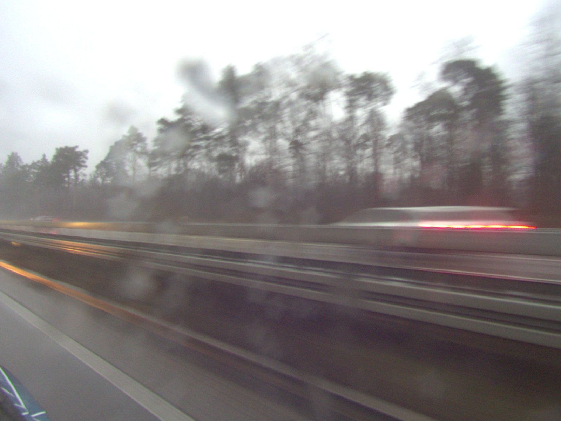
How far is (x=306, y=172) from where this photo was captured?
3887 cm

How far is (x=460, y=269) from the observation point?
353 cm

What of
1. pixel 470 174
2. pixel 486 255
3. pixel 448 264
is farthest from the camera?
pixel 470 174

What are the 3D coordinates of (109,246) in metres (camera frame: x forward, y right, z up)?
(8.84, -4.27, -0.86)

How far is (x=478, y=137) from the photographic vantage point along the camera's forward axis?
27.7 meters

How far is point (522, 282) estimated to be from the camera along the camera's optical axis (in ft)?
10.6

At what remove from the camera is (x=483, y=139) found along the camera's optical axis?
27.4 m

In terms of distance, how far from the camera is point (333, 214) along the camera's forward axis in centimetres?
3690

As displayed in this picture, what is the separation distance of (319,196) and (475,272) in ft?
116

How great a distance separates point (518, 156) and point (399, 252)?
24.1 ft

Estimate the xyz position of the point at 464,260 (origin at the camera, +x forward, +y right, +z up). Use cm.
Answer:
(318, 169, -45)

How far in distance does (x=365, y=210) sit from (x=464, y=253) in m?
1.07

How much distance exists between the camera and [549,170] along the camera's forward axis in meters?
8.08

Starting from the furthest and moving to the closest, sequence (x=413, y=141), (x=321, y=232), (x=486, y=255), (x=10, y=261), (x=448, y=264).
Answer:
1. (x=413, y=141)
2. (x=10, y=261)
3. (x=321, y=232)
4. (x=448, y=264)
5. (x=486, y=255)

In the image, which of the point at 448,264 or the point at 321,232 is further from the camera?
the point at 321,232

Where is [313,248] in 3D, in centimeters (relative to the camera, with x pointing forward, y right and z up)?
(414, 40, -44)

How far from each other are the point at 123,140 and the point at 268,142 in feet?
150

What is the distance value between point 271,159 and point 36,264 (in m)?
43.8

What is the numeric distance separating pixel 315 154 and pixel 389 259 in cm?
3596

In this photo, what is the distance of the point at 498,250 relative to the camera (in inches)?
116

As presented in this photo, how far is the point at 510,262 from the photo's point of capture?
9.20 ft

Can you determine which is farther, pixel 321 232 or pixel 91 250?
pixel 91 250

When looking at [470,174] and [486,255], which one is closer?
[486,255]
